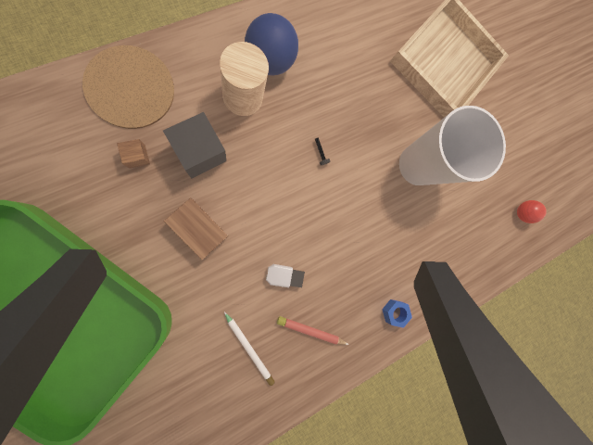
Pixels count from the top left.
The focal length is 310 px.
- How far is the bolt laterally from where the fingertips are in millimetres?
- right: 42 millimeters
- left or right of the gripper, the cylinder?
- left
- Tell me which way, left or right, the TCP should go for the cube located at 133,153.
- left
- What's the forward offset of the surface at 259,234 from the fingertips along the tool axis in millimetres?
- 230 millimeters
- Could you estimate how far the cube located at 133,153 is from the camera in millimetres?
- 349 millimeters
